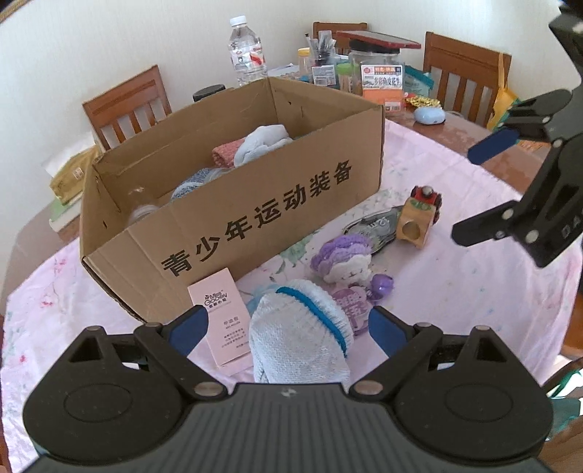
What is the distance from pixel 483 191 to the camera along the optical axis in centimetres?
27.3

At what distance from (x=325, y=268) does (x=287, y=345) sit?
0.084m

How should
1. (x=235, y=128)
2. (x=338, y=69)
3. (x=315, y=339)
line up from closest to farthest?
(x=315, y=339) < (x=235, y=128) < (x=338, y=69)

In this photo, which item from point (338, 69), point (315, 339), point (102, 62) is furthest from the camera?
point (102, 62)

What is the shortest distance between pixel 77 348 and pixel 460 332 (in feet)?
0.785

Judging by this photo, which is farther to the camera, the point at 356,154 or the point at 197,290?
the point at 356,154

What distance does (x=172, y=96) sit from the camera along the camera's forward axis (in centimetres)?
108.0

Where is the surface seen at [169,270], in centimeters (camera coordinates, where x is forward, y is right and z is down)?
(19.7, -9.3, 2.1)

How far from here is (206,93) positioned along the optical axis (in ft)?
1.518

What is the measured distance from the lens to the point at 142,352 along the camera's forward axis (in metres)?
0.076

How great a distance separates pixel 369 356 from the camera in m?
0.182

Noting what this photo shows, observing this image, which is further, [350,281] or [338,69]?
[338,69]

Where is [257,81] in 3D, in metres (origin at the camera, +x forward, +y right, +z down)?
(0.346, -0.045, -0.240)

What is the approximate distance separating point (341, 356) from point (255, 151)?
0.211m

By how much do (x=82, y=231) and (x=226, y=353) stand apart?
146 millimetres

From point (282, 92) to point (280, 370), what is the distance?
35.2 cm

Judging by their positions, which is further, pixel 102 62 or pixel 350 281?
pixel 102 62

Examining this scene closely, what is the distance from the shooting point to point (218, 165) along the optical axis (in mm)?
368

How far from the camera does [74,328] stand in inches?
9.10

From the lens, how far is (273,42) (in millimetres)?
1172

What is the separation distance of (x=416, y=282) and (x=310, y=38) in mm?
542

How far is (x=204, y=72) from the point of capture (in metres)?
1.096

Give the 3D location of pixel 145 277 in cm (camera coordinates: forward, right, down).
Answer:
(18.7, -10.9, 2.6)
